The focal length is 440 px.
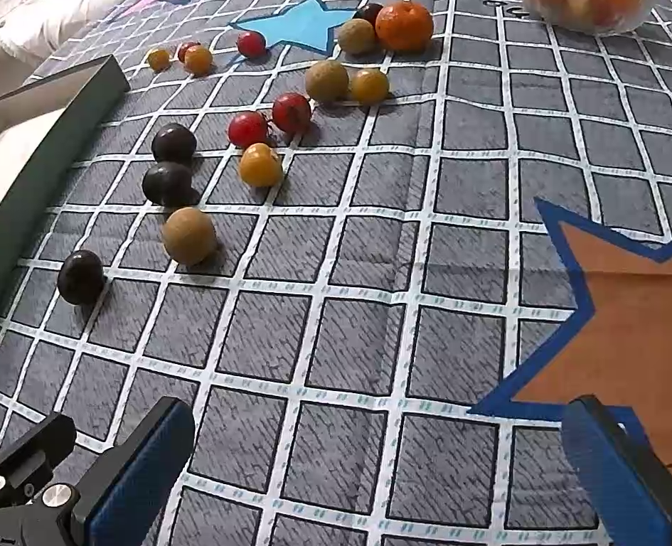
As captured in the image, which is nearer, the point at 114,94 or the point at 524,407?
the point at 524,407

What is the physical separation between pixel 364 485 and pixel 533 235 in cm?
12.4

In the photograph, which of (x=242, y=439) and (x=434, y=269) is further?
(x=434, y=269)

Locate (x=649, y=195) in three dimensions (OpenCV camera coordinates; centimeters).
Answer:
(15.5, -3.9, 17.5)

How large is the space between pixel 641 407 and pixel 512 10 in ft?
1.031

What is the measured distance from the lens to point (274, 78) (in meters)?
0.278

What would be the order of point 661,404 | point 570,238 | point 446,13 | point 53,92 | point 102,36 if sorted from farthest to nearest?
point 102,36 > point 53,92 > point 446,13 > point 570,238 > point 661,404

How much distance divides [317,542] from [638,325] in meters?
0.146

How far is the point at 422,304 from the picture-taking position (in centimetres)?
16.8

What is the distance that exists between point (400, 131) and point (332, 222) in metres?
0.069

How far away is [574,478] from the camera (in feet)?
0.395

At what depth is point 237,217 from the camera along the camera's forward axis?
213 millimetres

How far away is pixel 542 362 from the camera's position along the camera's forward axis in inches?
5.76

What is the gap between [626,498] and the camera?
6.4cm

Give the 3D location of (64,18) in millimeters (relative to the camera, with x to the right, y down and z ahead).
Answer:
(-957, -862, 1100)

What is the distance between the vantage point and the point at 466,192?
0.642 feet

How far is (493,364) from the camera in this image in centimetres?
15.0

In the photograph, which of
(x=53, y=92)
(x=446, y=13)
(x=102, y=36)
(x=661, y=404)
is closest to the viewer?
(x=661, y=404)

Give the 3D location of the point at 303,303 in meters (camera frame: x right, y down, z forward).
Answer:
(-0.013, 0.012, 0.179)

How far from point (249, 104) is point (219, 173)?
65mm

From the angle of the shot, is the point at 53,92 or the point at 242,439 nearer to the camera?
the point at 242,439

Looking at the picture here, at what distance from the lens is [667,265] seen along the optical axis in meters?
0.153

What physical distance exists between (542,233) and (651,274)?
0.176 feet
